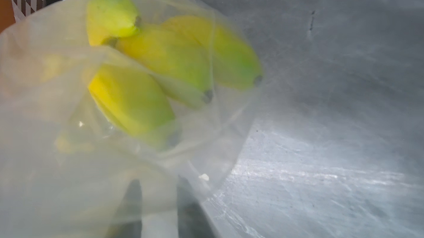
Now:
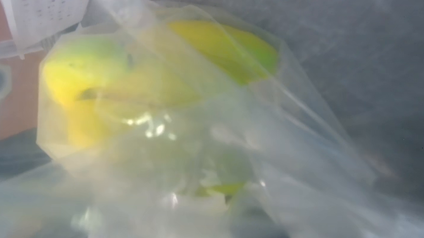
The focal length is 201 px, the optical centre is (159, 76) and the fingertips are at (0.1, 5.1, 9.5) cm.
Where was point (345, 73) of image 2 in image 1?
[285, 68]
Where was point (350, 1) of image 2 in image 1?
[297, 31]
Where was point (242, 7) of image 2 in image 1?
[238, 16]
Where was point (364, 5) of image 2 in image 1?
[302, 35]
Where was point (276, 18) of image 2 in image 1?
[256, 29]
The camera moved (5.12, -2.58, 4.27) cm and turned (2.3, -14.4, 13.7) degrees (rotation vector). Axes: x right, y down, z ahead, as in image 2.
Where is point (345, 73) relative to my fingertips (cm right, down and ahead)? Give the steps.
Match in image 1: (285, 68)
Lens distortion: small
Corrected for the turn = (285, 68) rotated by (-2.3, 14.4, -13.7) degrees = (363, 32)
Parallax in y = 32 − 73 = -41 px
Pixels from centre = 32 − 76 = -44 px
Depth = (focal length × move down − pixels from centre × move ahead) / parallax = (201 × (-2.58) − (-44) × 4.27) / (-41) = (-518.58 − (-187.88)) / (-41) = -330.7 / (-41) = 8.1 cm
Right of the camera = (x − centre x) × depth / focal length = (345 − 159) × 8.1 / 201 = 7.5 cm
Down from the camera = (y − centre y) × depth / focal length = (73 − 76) × 8.1 / 201 = -0.1 cm
Offset = (right, down, depth) − fingertips = (7.5, -0.1, 8.1) − (0.1, 5.1, 9.5) = (7.4, -5.2, -1.4) cm
Would closing now pinch that exact spot? no
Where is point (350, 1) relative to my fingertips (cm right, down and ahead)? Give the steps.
Match in image 1: (297, 31)
Lens distortion: small
Corrected for the turn = (297, 31) rotated by (-2.3, 14.4, -13.7) degrees = (367, -15)
Parallax in x = 367 − 350 = 17 px
Pixels from centre = 367 − 159 = 208 px
Depth = (focal length × move right − pixels from centre × move ahead) / parallax = (201 × 5.12 − 208 × 4.27) / 17 = (1029.12 − 888.16) / 17 = 140.96 / 17 = 8.3 cm
Right of the camera ≈ 8.0 cm
Down from the camera ≈ -2.9 cm
Offset = (right, down, depth) − fingertips = (8.0, -2.9, 8.3) − (0.1, 5.1, 9.5) = (7.9, -8.0, -1.2) cm
Would closing now pinch that exact spot? no
